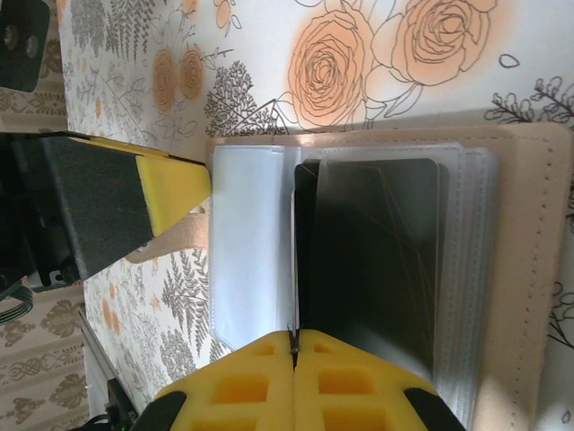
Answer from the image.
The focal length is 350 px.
How far is point (225, 82) from me, looking through this camera? Report lengths in cm. 17.3 cm.
How far is point (451, 356) from me, looking through this camera? Report lengths in cm. 9.2 cm.
How far is point (470, 243) from me, looking through this camera? Report lengths in cm. 8.6 cm.
How far is point (48, 97) from me, looking through this camera? Report lengths in cm. 52.8 cm.
